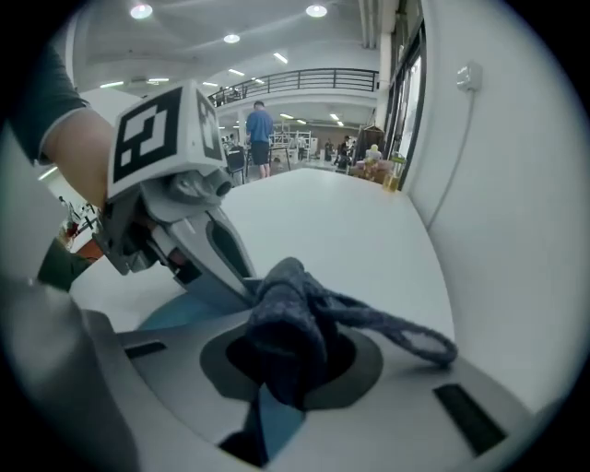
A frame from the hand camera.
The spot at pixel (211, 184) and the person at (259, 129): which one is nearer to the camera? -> spot at pixel (211, 184)
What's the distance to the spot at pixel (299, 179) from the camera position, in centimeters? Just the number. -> 56.2
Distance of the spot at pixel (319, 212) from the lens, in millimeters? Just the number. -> 339
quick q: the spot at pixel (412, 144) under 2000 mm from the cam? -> yes
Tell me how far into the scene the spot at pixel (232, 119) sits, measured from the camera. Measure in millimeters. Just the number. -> 4355
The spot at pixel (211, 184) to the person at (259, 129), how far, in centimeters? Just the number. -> 266.1
